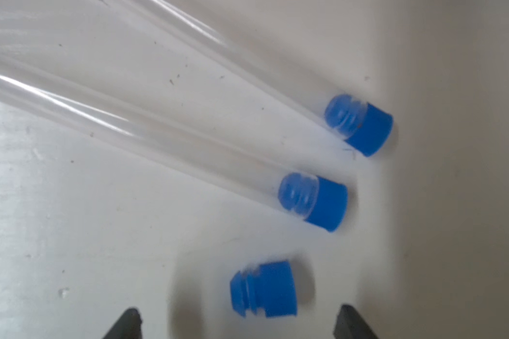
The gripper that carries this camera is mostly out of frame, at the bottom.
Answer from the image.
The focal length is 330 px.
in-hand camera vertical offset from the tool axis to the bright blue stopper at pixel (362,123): up: 42 millimetres
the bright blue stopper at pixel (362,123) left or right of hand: right
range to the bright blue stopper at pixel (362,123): 116 millimetres
